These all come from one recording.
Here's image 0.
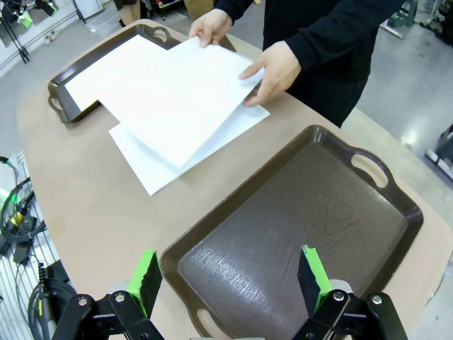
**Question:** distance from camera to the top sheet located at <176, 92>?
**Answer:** 47.8 centimetres.

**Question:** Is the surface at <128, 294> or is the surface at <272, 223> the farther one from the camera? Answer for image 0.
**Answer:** The surface at <272, 223>.

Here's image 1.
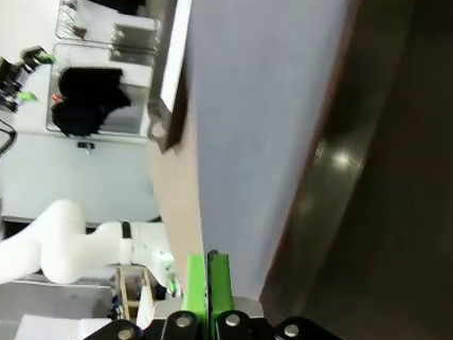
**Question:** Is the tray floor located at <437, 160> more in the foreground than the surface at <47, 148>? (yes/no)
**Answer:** Yes.

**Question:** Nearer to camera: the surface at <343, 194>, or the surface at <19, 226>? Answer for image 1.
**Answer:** The surface at <343, 194>.

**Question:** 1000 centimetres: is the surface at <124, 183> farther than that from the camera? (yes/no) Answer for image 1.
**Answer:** No.

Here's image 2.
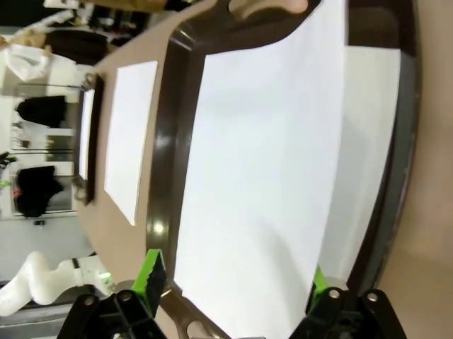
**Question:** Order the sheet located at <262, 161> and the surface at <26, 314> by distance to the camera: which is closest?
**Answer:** The sheet located at <262, 161>.

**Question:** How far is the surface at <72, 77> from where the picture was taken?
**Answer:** 352.5 centimetres.

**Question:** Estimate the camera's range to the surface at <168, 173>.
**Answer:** 32.7 centimetres.

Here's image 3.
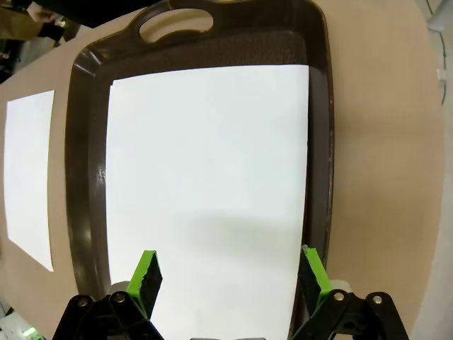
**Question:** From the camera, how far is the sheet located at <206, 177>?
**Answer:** 22.1 centimetres.

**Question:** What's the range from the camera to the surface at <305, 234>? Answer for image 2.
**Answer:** 18.2 centimetres.

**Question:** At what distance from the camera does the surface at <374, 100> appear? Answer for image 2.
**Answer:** 14.1 centimetres.

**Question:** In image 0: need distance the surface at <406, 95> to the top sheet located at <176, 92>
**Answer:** 215.5 centimetres.

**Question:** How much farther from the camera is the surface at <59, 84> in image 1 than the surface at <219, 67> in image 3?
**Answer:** 392.9 centimetres.

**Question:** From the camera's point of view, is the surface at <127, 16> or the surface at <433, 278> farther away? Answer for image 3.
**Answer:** The surface at <127, 16>.

